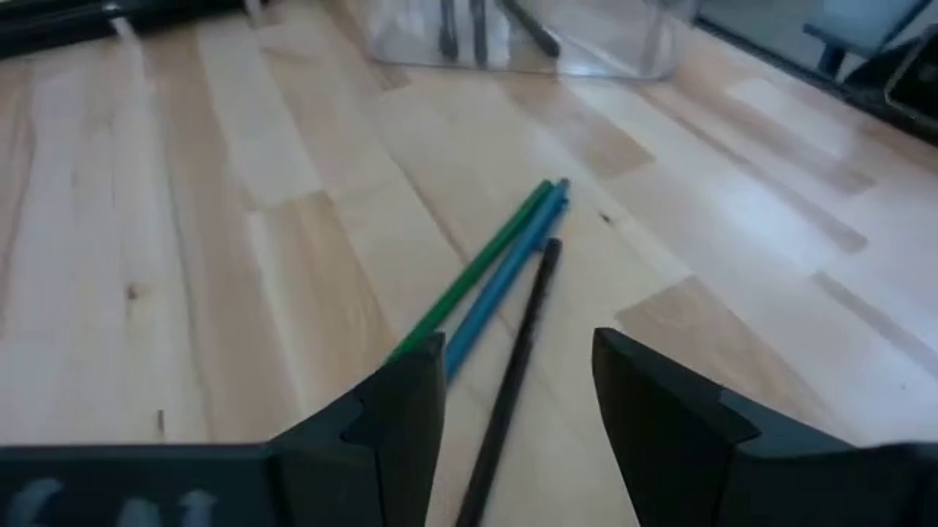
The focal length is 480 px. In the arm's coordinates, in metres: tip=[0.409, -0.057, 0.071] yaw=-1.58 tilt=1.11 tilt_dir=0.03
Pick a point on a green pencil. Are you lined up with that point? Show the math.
Green pencil: at (506, 234)
Going straight down, the gripper lands at: (518, 474)
Gap right in the image ≈ 0.001 m
Gap up in the image ≈ 0.112 m
Image right, in the arm's axes = (cos(yaw), sin(yaw)) = (cos(-1.58), sin(-1.58)) = (-0.009, -1.000)
Image up, in the arm's axes = (-sin(yaw), cos(yaw)) = (1.000, -0.009)
Move = gap right × image right + gap up × image up = 0.001 × (-0.009, -1.000) + 0.112 × (1.000, -0.009) = (0.112, -0.002) m
Target = tip + move = (0.409, -0.057) + (0.112, -0.002) = (0.521, -0.059) m
Length of the move = √(0.112² + (-0.002)²) = 0.112 m
Lined up (within 0.02 m)? 0.112 ≥ 0.02, so no
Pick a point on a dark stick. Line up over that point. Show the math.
Dark stick: at (496, 432)
Going straight down, the gripper lands at: (518, 474)
Gap right in the image ≈ -0.007 m
Gap up in the image ≈ 0.014 m
Image right, in the arm's axes = (cos(yaw), sin(yaw)) = (cos(-1.58), sin(-1.58)) = (-0.009, -1.000)
Image up, in the arm's axes = (-sin(yaw), cos(yaw)) = (1.000, -0.009)
Move = gap right × image right + gap up × image up = -0.007 × (-0.009, -1.000) + 0.014 × (1.000, -0.009) = (0.014, 0.007) m
Target = tip + move = (0.409, -0.057) + (0.014, 0.007) = (0.423, -0.050) m
Length of the move = √(0.014² + 0.007²) = 0.016 m
Lined up to begin with (within 0.02 m)? 0.016 < 0.02, so yes
